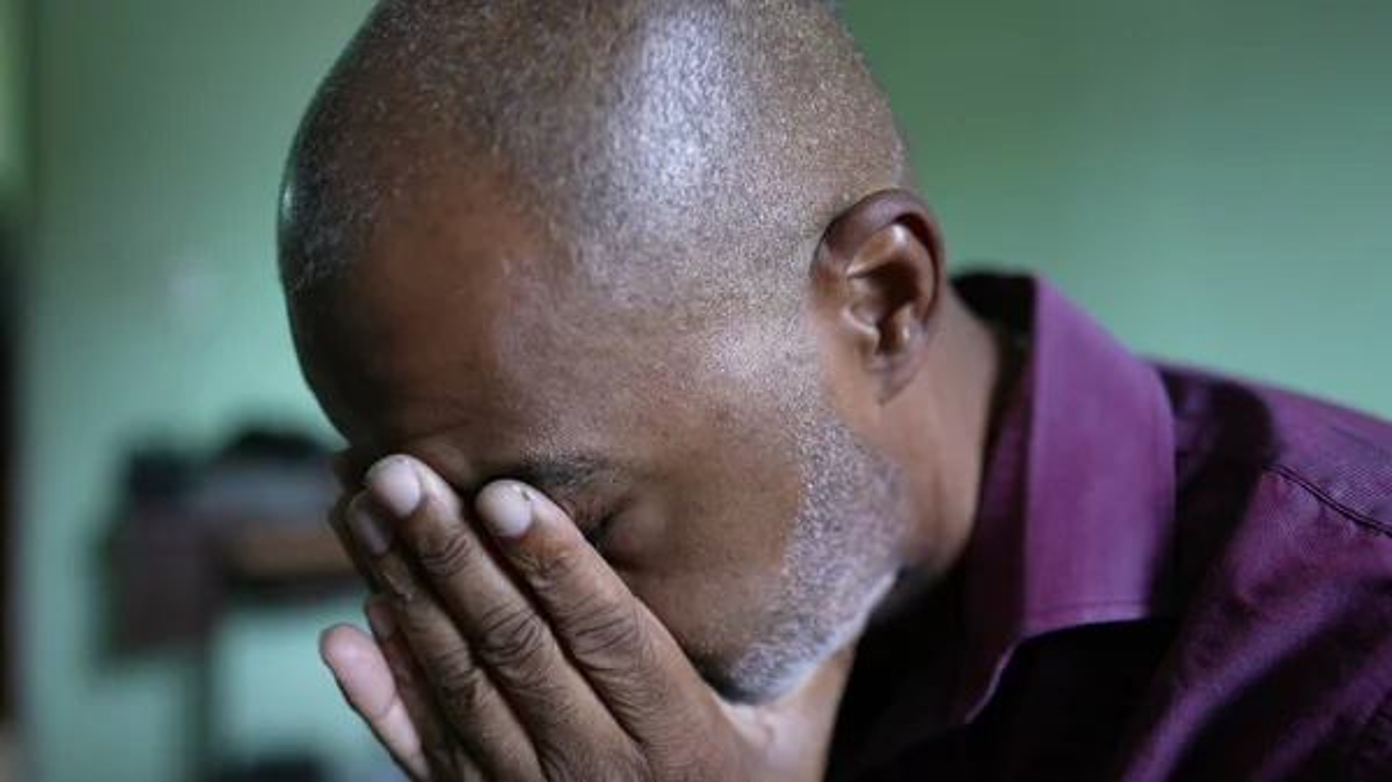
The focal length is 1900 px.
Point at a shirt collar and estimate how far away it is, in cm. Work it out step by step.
Position in the image: (1063, 490)
Edge pixels: (970, 718), (1082, 314)
Size in pixels = √((1082 − 970)² + (718 − 314)²) = 419 px
Real size ≈ 13.0 cm
Distance = focal length × real size / size in pixels = 1900 × 13.0 / 419 = 58.9 cm
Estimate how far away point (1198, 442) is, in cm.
60.1
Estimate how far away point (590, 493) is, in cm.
54.8
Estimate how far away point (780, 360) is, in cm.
56.0
